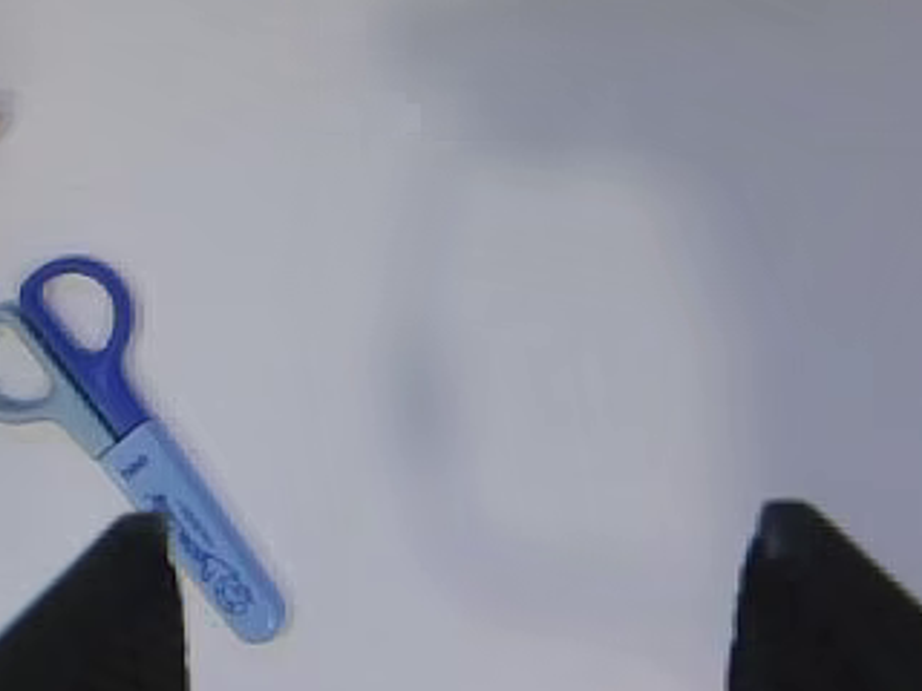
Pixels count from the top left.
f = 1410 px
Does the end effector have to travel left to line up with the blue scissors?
yes
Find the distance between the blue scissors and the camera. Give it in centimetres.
about 40.1 centimetres
